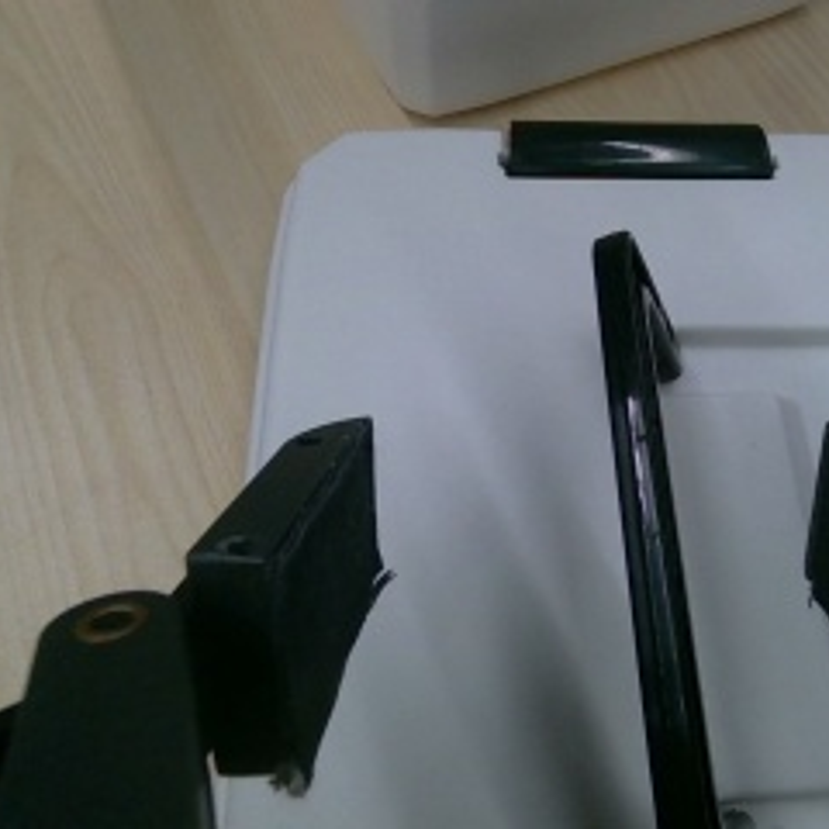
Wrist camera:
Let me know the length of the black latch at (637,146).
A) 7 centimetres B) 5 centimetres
A

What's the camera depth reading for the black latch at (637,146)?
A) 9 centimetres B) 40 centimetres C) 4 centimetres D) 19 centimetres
D

